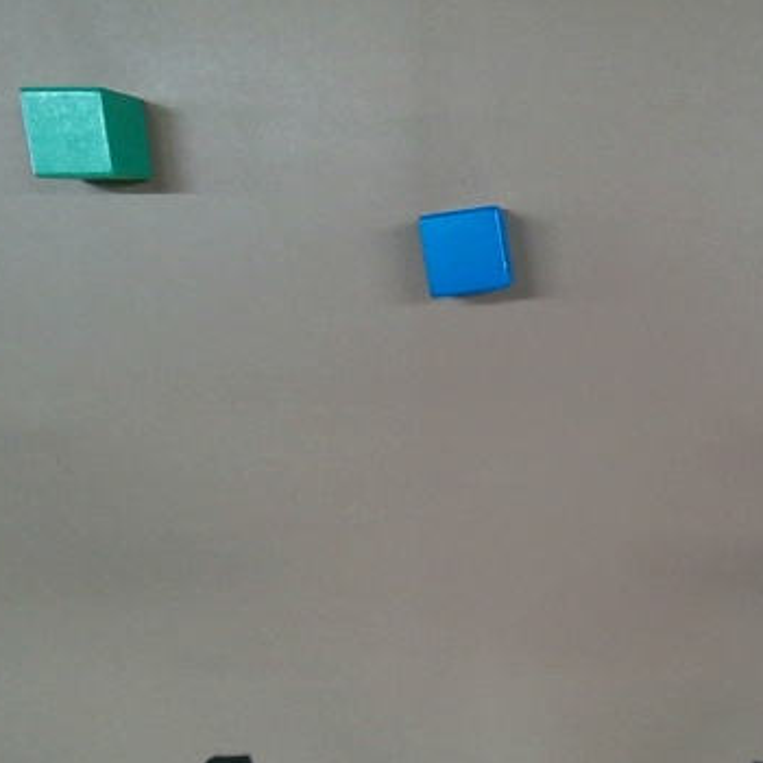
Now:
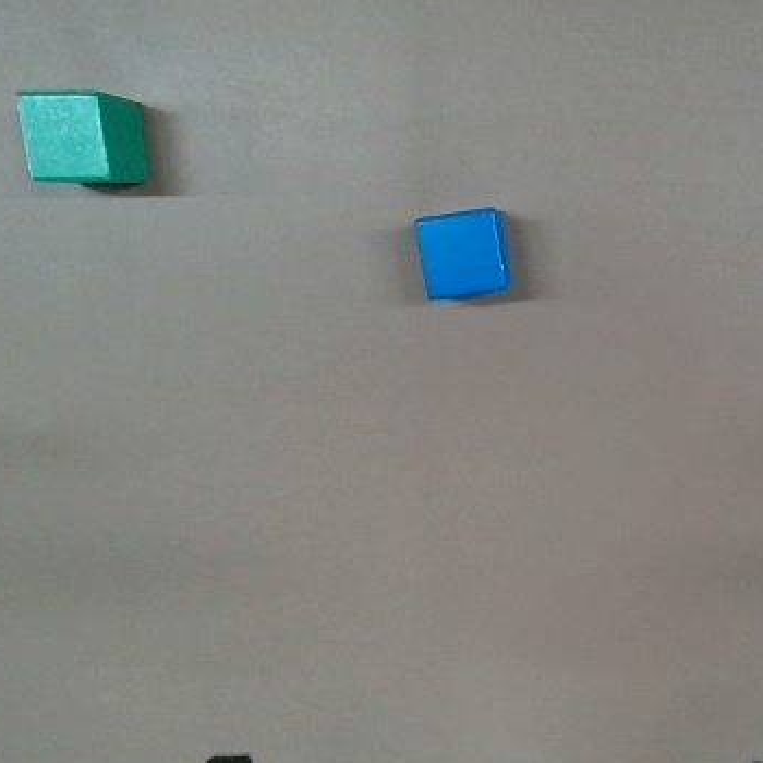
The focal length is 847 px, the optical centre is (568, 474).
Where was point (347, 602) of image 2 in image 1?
[349, 600]
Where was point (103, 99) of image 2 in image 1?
[106, 95]
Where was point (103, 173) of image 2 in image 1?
[106, 169]
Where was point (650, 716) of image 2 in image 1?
[651, 715]
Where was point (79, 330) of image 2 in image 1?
[81, 326]
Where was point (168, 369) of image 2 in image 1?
[170, 366]
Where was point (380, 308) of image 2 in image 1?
[382, 306]
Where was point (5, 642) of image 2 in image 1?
[6, 638]
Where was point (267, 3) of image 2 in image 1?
[270, 0]
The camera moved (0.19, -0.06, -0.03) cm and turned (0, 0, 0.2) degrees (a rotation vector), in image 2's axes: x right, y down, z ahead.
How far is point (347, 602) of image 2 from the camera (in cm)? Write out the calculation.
In image 1: (349, 600)
Lens distortion: small
With the camera's turn undone = (349, 600) rotated by (0, 0, -0.2) degrees = (349, 601)
Shift in x = 349 - 347 = 2 px, too small to triangulate
Depth by eye ≈ 63.3 cm
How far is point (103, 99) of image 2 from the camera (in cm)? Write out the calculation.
In image 1: (106, 95)
Lens distortion: small
With the camera's turn undone = (106, 95) rotated by (0, 0, -0.2) degrees = (105, 97)
Shift in x = 105 - 103 = 2 px, too small to triangulate
Depth by eye ≈ 49.3 cm
